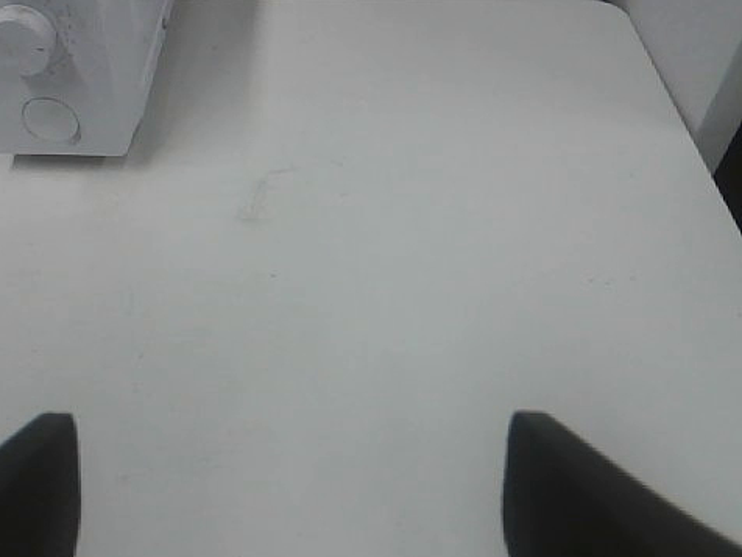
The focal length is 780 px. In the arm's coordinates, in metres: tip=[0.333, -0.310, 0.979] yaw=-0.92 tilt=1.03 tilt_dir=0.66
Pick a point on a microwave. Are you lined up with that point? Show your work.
Microwave: pixel (91, 14)
Going straight down, the gripper lands: below the image
Error right in the image ~ -0.111 m
Error up in the image ~ 0.342 m
Image right, in the arm's axes = (cos(yaw), sin(yaw)) = (cos(-0.92), sin(-0.92)) = (0.606, -0.796)
Image up, in the arm's axes = (-sin(yaw), cos(yaw)) = (0.796, 0.606)
Move = error right * image right + error up * image up = -0.111 * (0.606, -0.796) + 0.342 * (0.796, 0.606) = (0.205, 0.296) m
New position = tip + move = (0.333, -0.310) + (0.205, 0.296) = (0.538, -0.014) m
Distance to move = sqrt(0.205**2 + 0.296**2) = 0.360 m
Lined up (within 0.02 m)? 0.360 >= 0.02, so no
